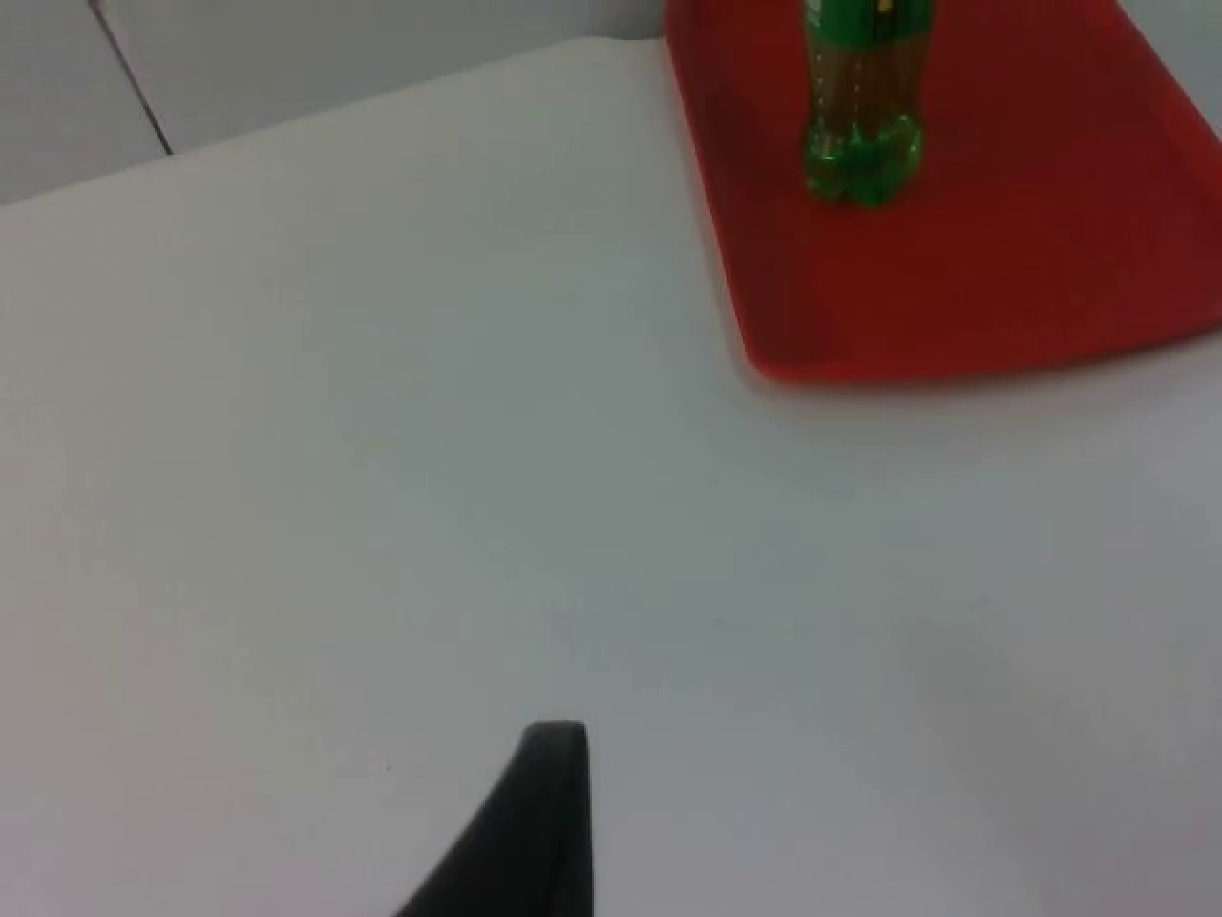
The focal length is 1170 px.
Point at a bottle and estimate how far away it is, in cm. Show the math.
Location: (863, 144)
Edge pixels: (813, 102), (919, 103)
Size in the image = sqrt((919 - 813)**2 + (103 - 102)**2) = 106 px
Actual size ~ 5.3 cm
Depth = focal length * actual size / size in the image = 1170 * 5.3 / 106 = 58.5 cm
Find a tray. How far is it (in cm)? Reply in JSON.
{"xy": [1054, 237], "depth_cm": 58.2}
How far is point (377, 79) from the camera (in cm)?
73.4
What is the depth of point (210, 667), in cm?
48.7
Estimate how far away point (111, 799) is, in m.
0.454
